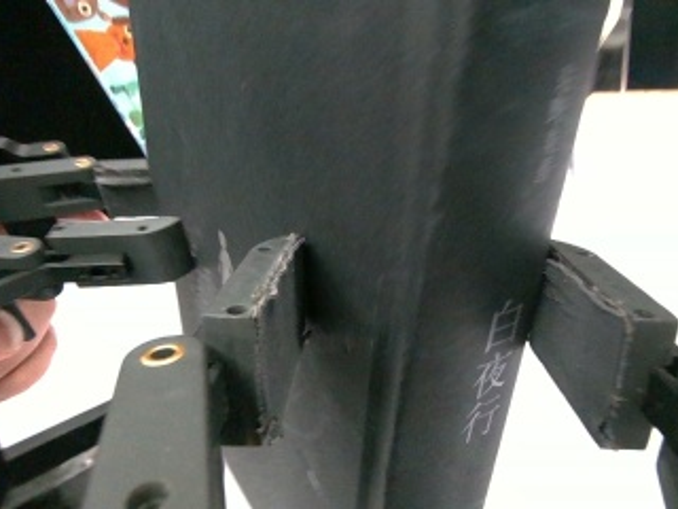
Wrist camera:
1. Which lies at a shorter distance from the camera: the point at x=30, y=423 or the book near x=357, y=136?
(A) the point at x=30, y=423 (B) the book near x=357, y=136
B
